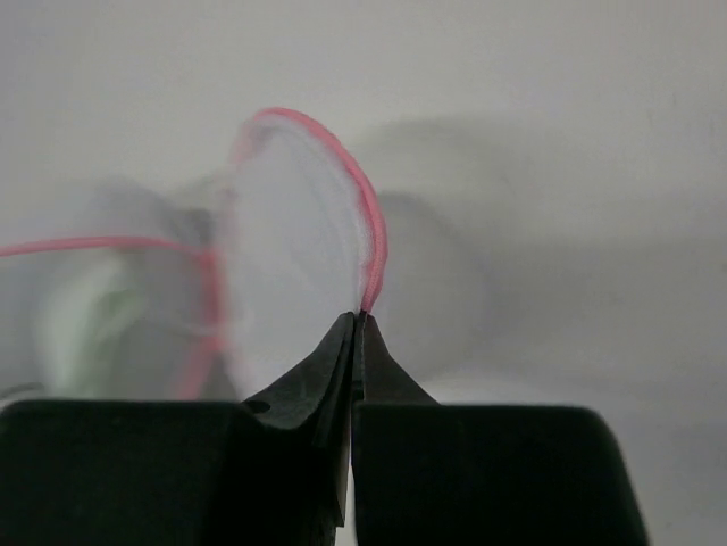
Estimate how far from the lens the spot at <596, 35> is. (in centimetres) No need to be exact. Leave out the unit.
Answer:
23
Given the spot at <177, 26> and the spot at <317, 257>, return the one closer to the camera.
Answer:
spot at <317, 257>
Distance from camera: which is greater, the spot at <157, 313> or the spot at <458, 316>?
Answer:
spot at <157, 313>
Report the depth value at the spot at <462, 92>. (in centimetres) No need to be exact. Leave out the unit.
Answer:
25
what is distance of the spot at <623, 22> to the camera
(in centimetres) No need to be exact. Leave out the unit.
Answer:
23
